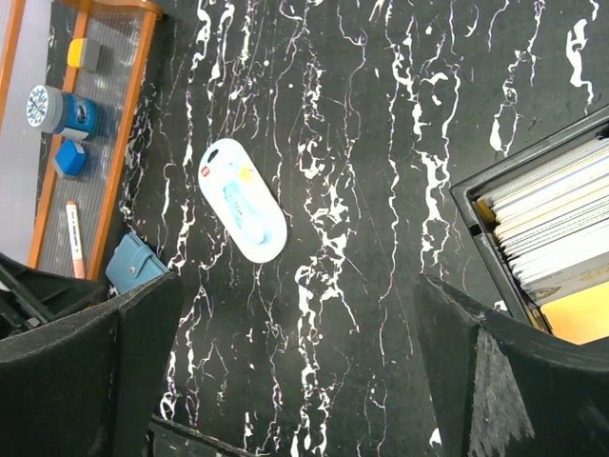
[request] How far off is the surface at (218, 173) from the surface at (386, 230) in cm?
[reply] about 22.8 cm
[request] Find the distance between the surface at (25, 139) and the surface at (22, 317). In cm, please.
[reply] about 44.7 cm
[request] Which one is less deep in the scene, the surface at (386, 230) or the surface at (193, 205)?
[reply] the surface at (386, 230)
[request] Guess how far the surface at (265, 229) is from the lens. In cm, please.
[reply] about 46.1 cm
